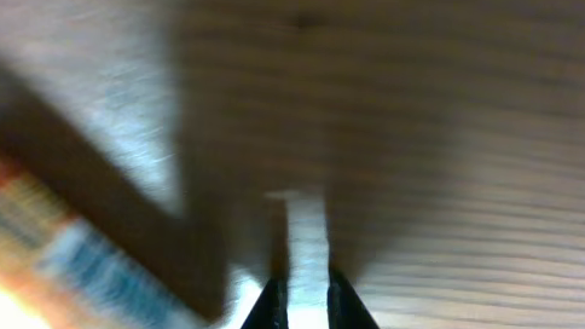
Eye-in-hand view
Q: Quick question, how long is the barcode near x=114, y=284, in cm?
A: 2.9
